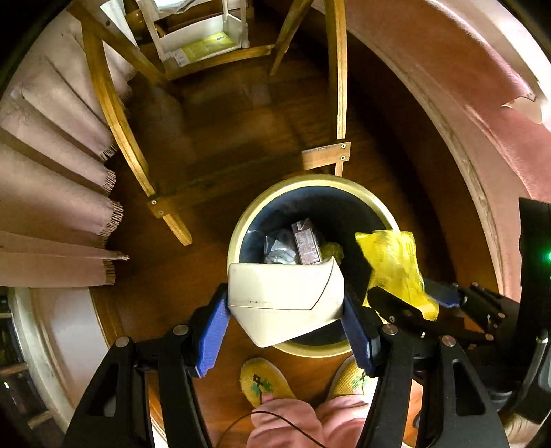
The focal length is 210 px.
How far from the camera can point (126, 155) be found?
0.27 meters

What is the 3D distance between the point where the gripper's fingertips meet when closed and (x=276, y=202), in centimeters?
16.5

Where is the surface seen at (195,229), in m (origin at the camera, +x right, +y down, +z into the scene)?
(-0.199, -0.013, 0.468)

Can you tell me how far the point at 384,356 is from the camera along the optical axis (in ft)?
0.21

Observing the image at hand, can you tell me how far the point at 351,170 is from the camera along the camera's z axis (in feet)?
1.74

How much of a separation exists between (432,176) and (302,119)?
0.40 metres

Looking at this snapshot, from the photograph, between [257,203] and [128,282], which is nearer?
[257,203]

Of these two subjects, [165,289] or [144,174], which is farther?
[165,289]

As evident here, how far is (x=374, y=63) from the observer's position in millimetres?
341

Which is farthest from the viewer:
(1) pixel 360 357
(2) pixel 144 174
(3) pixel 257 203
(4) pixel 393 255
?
(2) pixel 144 174

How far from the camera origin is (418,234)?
1.654ft

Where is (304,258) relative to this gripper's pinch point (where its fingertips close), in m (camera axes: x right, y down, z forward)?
(0.041, 0.006, 0.231)

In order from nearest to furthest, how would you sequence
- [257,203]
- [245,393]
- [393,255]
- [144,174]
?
[393,255] < [257,203] < [144,174] < [245,393]

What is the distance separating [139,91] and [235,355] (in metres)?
0.98

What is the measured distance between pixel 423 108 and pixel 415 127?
0.06m

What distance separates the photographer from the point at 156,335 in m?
0.41

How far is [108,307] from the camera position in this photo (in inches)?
15.86

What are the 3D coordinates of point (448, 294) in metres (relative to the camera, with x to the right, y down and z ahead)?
(0.134, 0.048, 0.127)

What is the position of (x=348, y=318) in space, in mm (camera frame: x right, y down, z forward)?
(33, 41, 95)

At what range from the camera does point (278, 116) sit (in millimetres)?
562

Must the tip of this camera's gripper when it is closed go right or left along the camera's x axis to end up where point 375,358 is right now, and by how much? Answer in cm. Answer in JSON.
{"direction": "right", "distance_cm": 3.5}

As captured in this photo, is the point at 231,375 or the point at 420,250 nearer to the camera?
the point at 231,375

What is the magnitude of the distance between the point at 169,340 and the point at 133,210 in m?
0.54

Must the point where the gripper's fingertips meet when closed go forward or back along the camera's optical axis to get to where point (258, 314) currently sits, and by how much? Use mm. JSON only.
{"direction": "back", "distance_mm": 26}

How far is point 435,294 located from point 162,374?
0.619ft

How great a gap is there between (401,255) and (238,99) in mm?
654

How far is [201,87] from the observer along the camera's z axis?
57.9 cm
